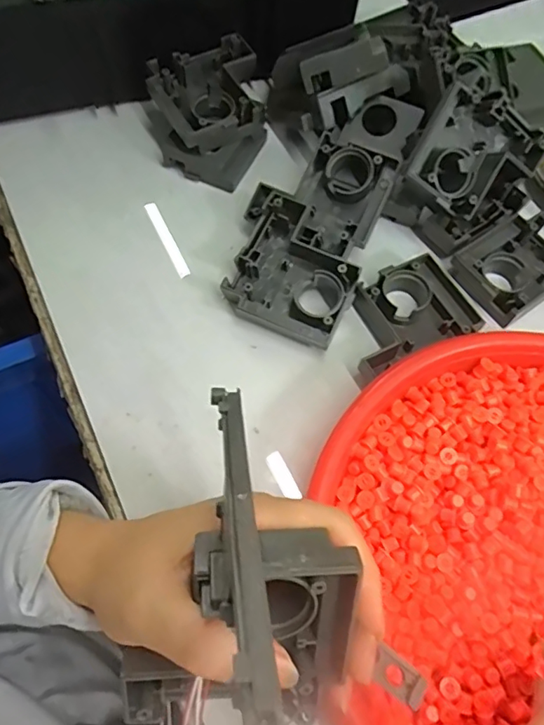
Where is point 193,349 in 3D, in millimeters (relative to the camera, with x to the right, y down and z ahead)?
(-50, -8, 334)

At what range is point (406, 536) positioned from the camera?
0.878 ft

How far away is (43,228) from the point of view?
374mm

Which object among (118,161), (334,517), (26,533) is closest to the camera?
(334,517)

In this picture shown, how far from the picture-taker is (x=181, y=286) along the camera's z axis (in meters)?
0.350

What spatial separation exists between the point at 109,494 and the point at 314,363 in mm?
144

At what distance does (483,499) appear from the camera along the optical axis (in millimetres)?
274

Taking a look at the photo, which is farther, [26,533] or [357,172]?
[357,172]

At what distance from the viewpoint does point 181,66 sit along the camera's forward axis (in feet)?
1.255

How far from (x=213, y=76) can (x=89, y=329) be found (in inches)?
8.41

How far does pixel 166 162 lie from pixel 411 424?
0.262 metres

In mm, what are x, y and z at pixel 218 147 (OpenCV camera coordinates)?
(-38, -152, 373)

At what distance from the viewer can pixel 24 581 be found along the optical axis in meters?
0.220

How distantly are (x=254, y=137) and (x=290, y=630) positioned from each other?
0.330m

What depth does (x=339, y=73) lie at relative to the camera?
35.2cm

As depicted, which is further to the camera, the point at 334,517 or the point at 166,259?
the point at 166,259

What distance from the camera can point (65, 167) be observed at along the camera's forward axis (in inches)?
15.52

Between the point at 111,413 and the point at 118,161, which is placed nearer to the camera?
the point at 111,413

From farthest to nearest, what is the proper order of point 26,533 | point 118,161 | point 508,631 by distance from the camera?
point 118,161, point 508,631, point 26,533

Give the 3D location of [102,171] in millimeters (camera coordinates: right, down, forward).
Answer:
(-127, -142, 394)

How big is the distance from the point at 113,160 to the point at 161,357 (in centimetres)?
17.1

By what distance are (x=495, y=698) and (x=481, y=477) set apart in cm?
10.0

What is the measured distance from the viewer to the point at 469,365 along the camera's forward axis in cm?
31.1
